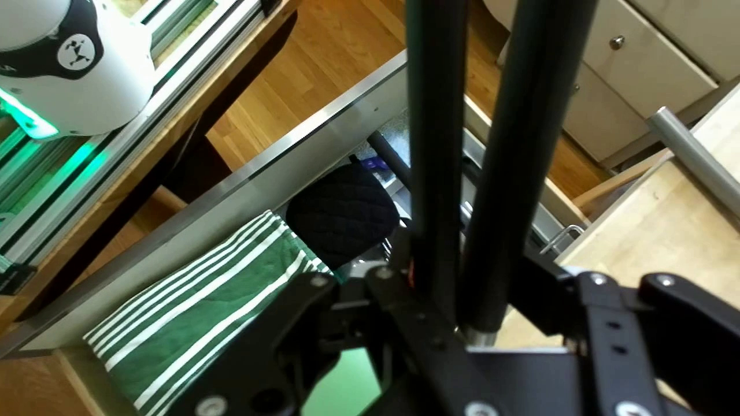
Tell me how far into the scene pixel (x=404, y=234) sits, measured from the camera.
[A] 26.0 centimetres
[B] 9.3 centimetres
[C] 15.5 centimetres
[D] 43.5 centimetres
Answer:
[C] 15.5 centimetres
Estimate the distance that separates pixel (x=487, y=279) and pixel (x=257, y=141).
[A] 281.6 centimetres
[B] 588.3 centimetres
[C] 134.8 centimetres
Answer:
[C] 134.8 centimetres
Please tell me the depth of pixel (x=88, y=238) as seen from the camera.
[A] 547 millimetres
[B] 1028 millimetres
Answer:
[A] 547 millimetres
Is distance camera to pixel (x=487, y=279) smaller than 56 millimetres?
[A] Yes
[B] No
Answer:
[B] No
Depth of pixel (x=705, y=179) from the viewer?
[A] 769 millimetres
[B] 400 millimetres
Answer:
[B] 400 millimetres
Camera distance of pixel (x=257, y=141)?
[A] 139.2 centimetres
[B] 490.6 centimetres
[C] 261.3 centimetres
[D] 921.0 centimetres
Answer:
[A] 139.2 centimetres
